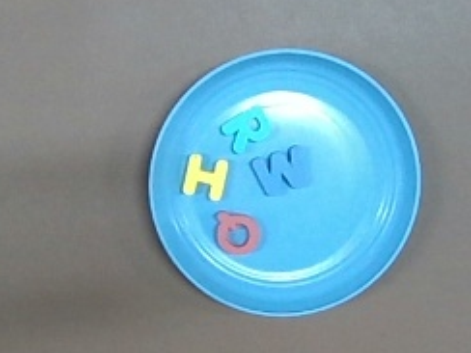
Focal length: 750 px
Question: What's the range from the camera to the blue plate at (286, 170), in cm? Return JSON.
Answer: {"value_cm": 55.5}

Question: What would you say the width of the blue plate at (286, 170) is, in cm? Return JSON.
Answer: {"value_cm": 19.7}

